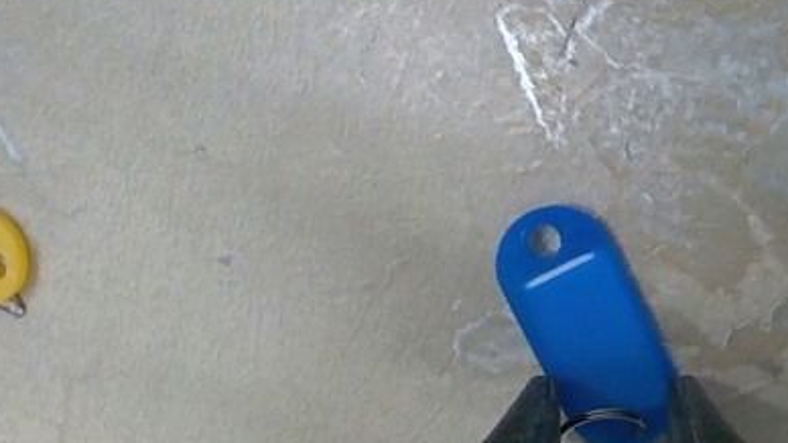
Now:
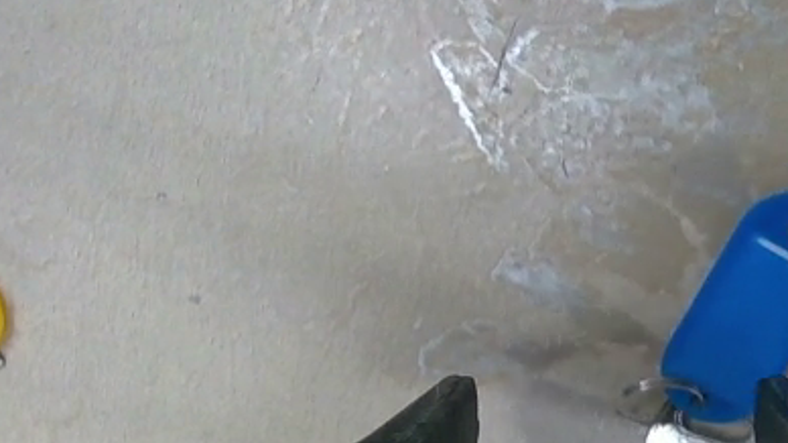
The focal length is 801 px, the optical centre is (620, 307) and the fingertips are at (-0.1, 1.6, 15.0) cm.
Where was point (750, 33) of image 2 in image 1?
out of view
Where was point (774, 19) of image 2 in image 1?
out of view
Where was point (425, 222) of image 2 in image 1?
[474, 197]
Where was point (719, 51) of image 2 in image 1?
out of view
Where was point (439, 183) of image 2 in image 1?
[492, 157]
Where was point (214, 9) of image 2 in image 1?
out of view
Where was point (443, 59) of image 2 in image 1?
[509, 25]
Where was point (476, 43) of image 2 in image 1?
[545, 10]
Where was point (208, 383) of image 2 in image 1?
[231, 349]
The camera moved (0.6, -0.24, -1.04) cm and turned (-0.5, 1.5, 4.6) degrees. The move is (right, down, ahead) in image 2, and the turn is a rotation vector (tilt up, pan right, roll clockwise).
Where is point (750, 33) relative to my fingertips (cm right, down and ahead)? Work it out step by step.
Match in image 1: out of view, so can't triangulate
Depth by eye ≈ 14.0 cm
Right of the camera = (x − centre x) × depth ÷ focal length = (750 − 620) × 14.0 ÷ 801 = 2.3 cm
Down from the camera = (y − centre y) × depth ÷ focal length = (33 − 307) × 14.0 ÷ 801 = -4.8 cm
Offset = (right, down, depth) − fingertips = (2.3, -4.8, 14.0) − (-0.1, 1.6, 15.0) = (2.4, -6.4, -1.0) cm
Between the fingers? no
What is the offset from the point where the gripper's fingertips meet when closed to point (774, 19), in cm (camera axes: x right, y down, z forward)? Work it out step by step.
Match in image 1: out of view, so can't triangulate
Depth by eye ≈ 13.9 cm
Right of the camera = (x − centre x) × depth ÷ focal length = (774 − 620) × 13.9 ÷ 801 = 2.7 cm
Down from the camera = (y − centre y) × depth ÷ focal length = (19 − 307) × 13.9 ÷ 801 = -5.0 cm
Offset = (right, down, depth) − fingertips = (2.7, -5.0, 13.9) − (-0.1, 1.6, 15.0) = (2.8, -6.6, -1.1) cm
Between the fingers? no
